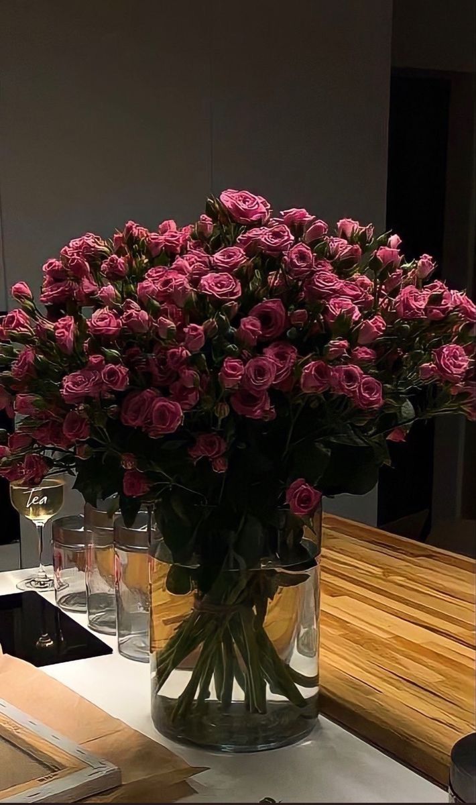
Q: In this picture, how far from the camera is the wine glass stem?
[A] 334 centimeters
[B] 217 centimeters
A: B
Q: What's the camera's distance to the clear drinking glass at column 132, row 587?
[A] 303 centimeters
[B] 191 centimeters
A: B
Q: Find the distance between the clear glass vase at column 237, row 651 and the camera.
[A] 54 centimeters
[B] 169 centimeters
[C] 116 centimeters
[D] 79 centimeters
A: B
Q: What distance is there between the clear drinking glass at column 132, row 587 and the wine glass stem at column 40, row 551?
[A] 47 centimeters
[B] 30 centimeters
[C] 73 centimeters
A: B
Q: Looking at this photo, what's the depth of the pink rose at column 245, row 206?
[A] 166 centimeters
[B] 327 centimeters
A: A
